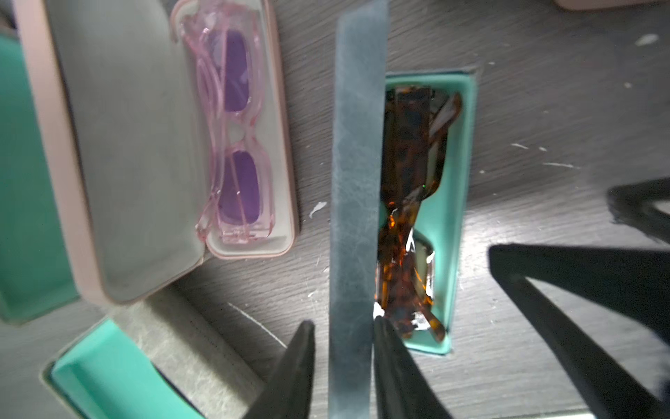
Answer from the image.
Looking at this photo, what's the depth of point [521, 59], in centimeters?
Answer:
13.9 cm, roughly.
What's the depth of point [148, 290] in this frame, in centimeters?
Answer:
I'd say 12.7 cm.
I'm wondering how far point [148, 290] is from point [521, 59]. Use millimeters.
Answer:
Approximately 245 mm.
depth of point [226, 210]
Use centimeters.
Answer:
It's about 16.7 cm away.
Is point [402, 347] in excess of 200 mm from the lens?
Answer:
No
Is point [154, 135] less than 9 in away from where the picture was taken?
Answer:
Yes
